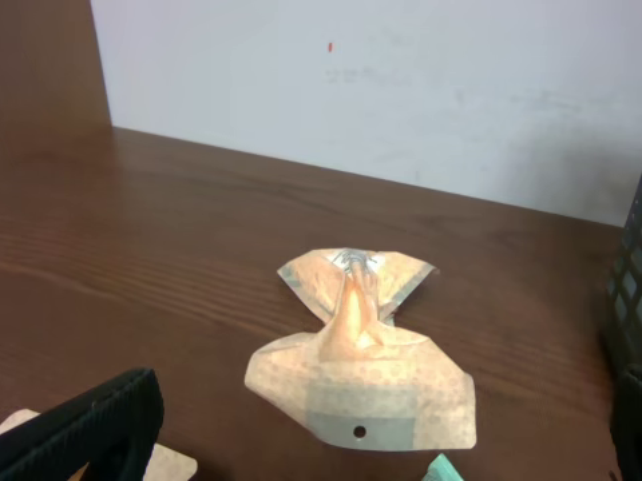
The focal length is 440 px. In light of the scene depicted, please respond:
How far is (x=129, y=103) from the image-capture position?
0.70 m

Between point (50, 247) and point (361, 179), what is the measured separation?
371 millimetres

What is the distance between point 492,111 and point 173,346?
451 millimetres

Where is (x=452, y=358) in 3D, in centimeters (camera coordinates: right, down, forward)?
(10.4, 9.3, 33.2)

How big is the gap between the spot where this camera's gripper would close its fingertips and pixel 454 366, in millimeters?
201

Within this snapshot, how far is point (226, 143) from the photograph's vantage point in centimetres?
67.4

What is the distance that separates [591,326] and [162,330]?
1.202 feet

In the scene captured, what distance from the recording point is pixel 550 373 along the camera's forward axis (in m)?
0.32

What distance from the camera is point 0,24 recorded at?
1.743 feet

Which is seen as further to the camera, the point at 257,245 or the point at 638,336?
the point at 257,245

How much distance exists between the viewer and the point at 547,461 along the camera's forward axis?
0.26m

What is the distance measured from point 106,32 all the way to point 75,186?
0.26m

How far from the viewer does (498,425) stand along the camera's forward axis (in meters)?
0.28

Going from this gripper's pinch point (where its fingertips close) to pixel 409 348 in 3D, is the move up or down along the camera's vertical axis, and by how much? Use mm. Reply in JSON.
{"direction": "down", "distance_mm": 37}

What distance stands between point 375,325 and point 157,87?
543 millimetres

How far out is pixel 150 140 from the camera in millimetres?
682

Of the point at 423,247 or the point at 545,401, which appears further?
the point at 423,247

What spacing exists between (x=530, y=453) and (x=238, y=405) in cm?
19.1

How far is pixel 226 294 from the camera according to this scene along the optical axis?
0.38m

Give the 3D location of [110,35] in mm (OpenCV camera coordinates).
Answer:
(-299, -294, 651)

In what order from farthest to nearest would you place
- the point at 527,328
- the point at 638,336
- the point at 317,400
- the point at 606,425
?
the point at 527,328, the point at 638,336, the point at 317,400, the point at 606,425

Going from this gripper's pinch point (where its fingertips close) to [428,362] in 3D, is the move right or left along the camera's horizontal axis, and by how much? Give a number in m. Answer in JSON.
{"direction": "right", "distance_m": 0.060}

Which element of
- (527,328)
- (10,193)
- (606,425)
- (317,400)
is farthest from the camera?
(10,193)

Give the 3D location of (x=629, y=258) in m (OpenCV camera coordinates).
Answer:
(0.242, 0.014, 0.316)

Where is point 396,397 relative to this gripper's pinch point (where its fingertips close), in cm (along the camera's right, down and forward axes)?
(3.7, 6.2, 16.5)

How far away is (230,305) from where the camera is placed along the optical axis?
0.37m

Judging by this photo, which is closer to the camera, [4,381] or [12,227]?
[4,381]
